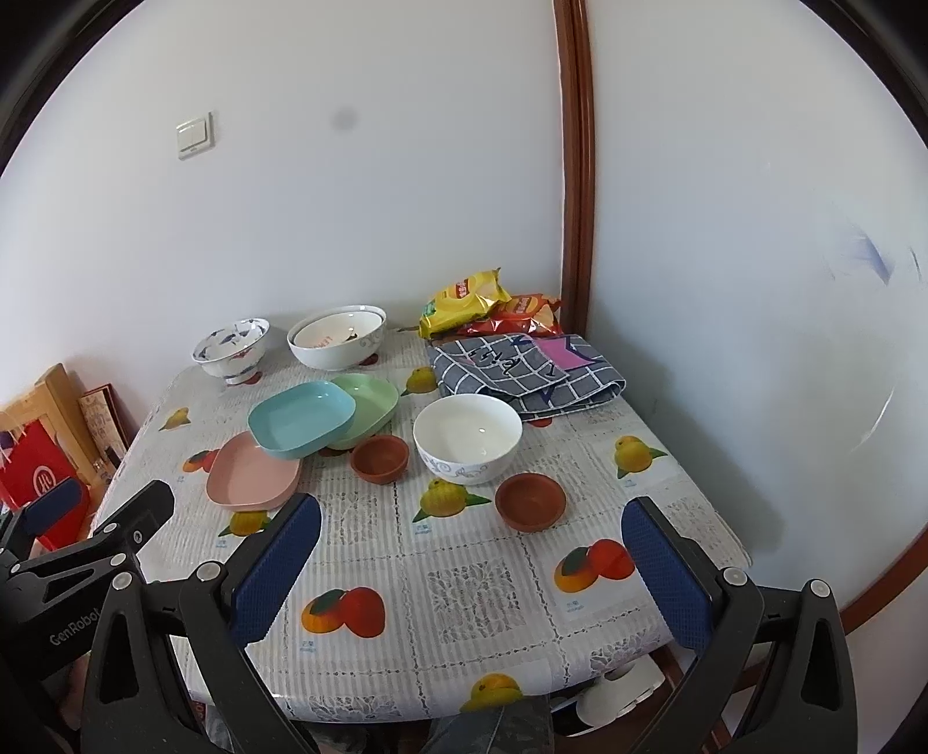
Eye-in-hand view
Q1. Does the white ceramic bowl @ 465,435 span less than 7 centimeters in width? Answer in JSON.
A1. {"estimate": false}

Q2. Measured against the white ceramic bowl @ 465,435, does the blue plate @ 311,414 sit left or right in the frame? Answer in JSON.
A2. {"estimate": "left"}

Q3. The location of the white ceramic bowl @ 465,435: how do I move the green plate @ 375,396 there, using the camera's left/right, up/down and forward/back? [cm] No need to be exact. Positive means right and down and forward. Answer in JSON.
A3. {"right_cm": 14, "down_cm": 5, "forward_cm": -10}

